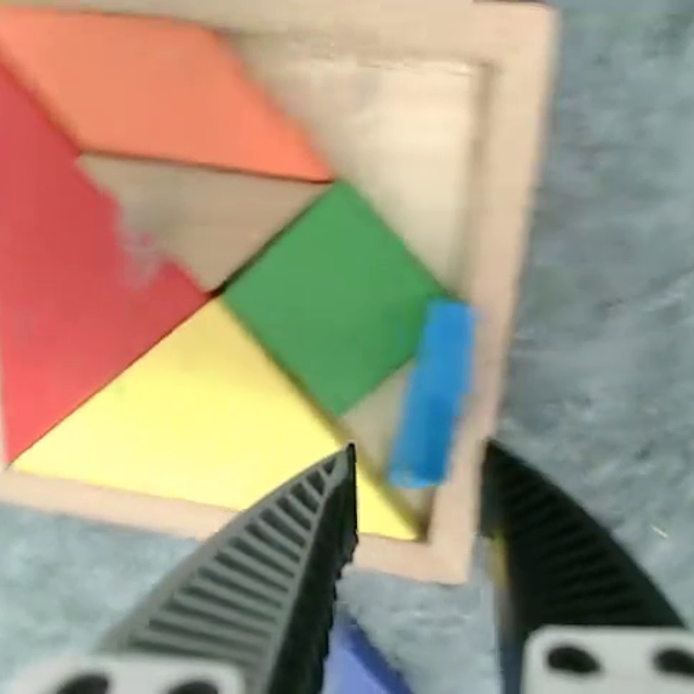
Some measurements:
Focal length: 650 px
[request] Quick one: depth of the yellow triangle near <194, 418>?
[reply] 6.0 inches or so.
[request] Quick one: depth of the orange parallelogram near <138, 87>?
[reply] 5.0 inches or so.
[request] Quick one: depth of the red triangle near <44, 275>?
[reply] 5.7 inches or so.
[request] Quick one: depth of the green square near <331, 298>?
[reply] 5.4 inches or so.
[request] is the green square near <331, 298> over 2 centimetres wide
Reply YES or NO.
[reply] YES
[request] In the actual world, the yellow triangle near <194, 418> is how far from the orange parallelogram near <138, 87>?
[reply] About 2.8 inches.
